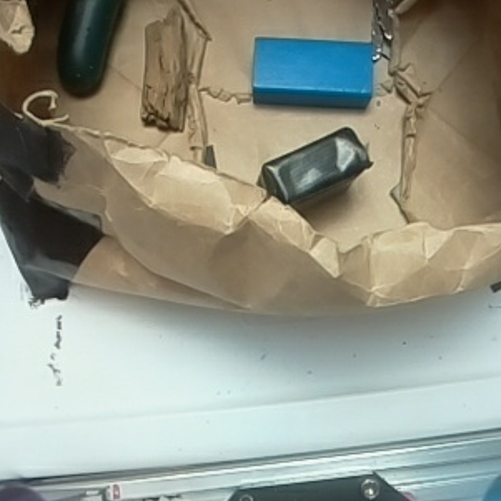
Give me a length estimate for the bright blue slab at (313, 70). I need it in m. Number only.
0.062
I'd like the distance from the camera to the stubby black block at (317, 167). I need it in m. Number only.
0.253
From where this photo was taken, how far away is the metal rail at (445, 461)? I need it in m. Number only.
0.283
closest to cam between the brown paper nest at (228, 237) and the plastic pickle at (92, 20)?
brown paper nest
